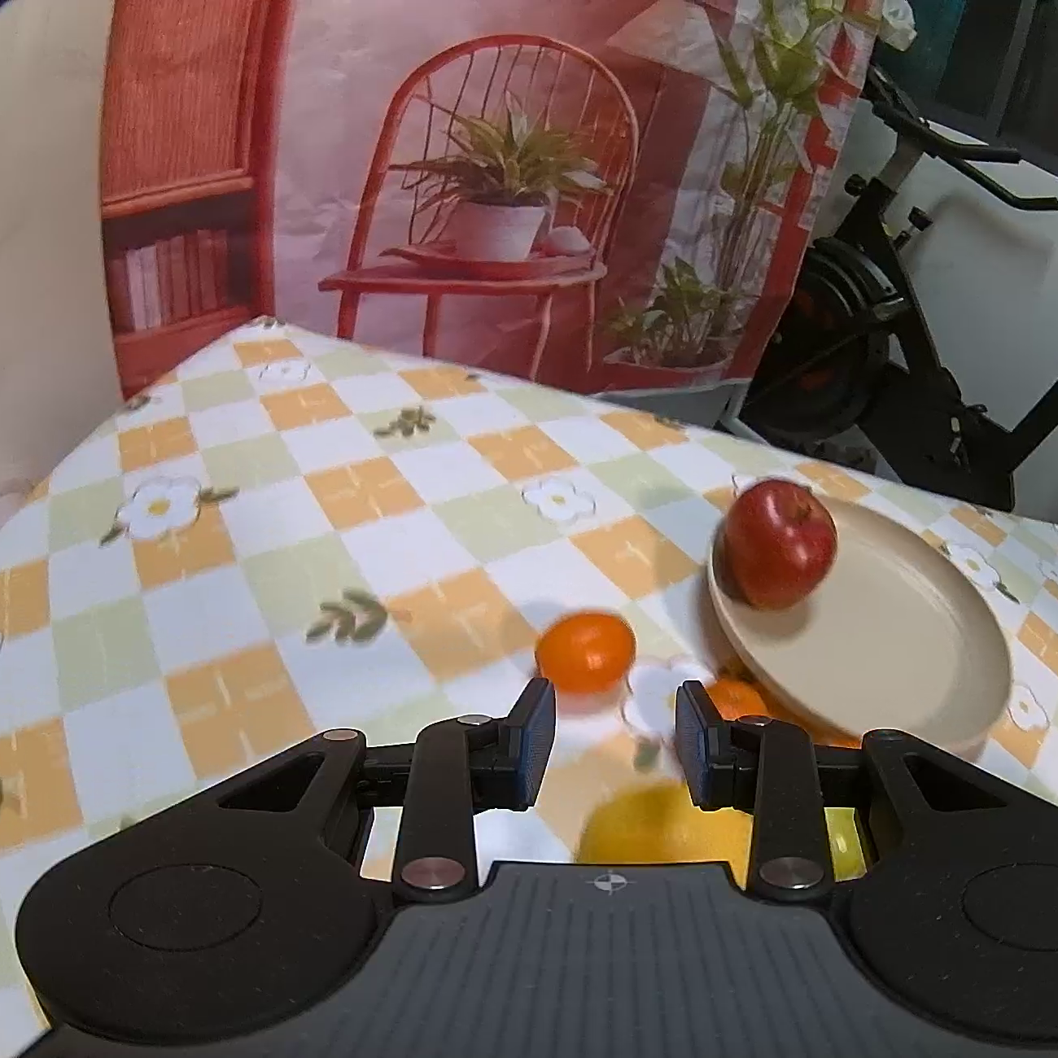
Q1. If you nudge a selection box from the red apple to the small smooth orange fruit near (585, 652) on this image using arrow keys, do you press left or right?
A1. left

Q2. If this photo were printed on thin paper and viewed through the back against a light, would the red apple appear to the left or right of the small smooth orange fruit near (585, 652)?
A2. left

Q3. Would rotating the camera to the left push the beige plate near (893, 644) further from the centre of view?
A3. yes

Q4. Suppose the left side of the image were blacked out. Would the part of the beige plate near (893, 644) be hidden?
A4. no

